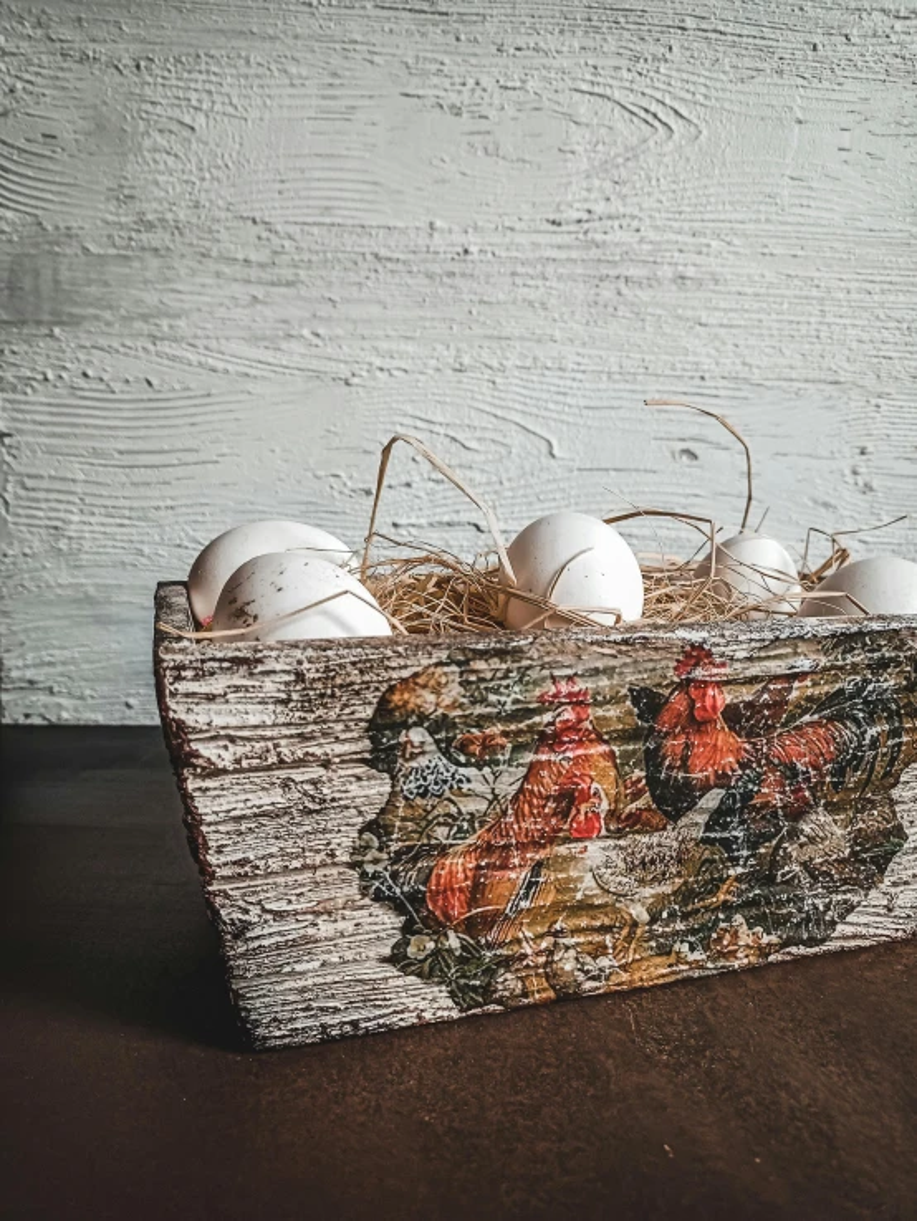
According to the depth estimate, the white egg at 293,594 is 44.9cm from the camera.
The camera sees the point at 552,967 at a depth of 47.4cm.
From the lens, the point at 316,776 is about 43.1cm away.
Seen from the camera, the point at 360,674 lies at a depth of 42.6cm.
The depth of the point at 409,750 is 43.6cm.
